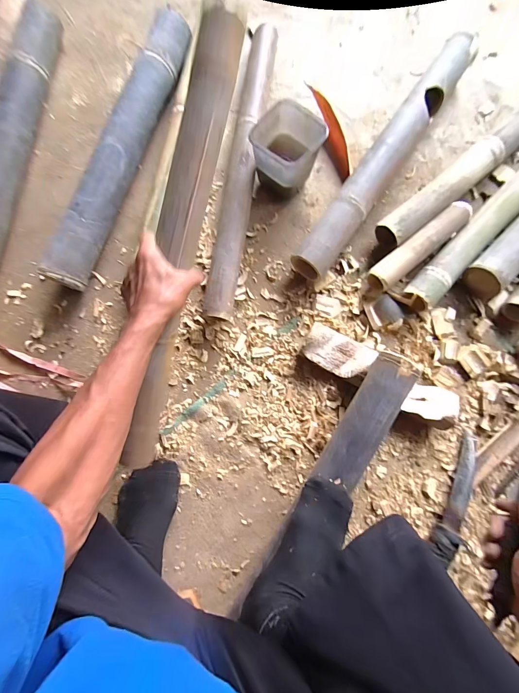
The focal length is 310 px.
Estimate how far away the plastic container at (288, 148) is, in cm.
62.8
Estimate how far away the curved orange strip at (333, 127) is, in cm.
69.1
